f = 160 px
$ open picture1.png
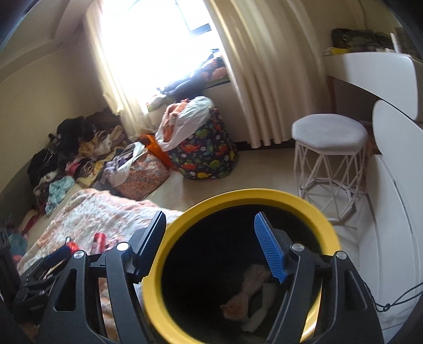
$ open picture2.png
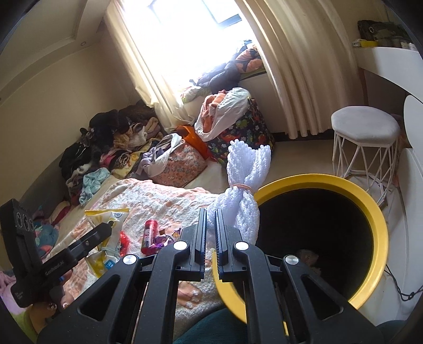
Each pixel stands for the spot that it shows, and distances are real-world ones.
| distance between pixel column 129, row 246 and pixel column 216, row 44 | 181.1 cm |
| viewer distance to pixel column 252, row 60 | 105.1 cm |
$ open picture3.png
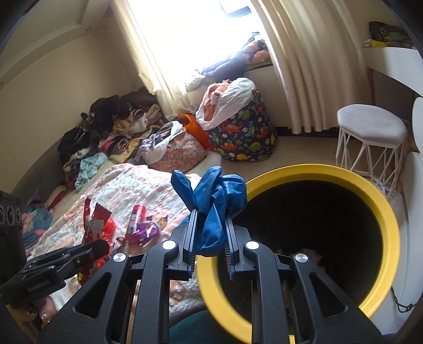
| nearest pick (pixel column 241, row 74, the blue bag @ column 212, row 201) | the blue bag @ column 212, row 201 |
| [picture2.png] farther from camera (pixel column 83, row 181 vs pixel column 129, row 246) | pixel column 83, row 181 |
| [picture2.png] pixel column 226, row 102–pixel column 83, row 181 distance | 151.2 cm |
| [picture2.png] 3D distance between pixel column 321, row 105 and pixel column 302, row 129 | 25.1 cm |
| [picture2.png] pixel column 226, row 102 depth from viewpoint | 103.5 cm |
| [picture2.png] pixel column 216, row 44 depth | 128.8 cm |
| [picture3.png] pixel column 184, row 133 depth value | 152.3 cm |
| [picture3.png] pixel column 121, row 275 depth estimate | 5.4 cm |
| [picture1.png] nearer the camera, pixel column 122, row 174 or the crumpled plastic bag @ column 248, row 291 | the crumpled plastic bag @ column 248, row 291 |
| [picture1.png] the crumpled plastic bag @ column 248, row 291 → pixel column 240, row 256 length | 9.0 cm |
